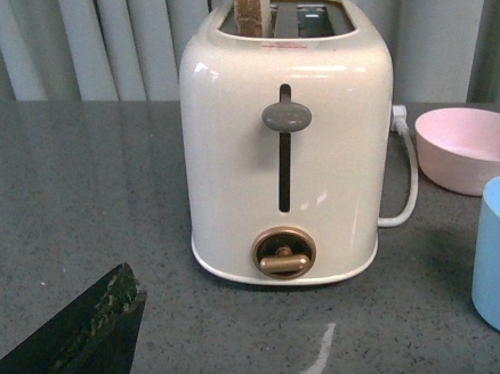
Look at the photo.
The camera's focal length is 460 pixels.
Prompt: What advance is still needed to bring the fingertips level with the toaster?
Response: 12.8cm.

Prompt: For alignment with the toaster, what lateral step should the arm take?
Response: Left: 0.6cm.

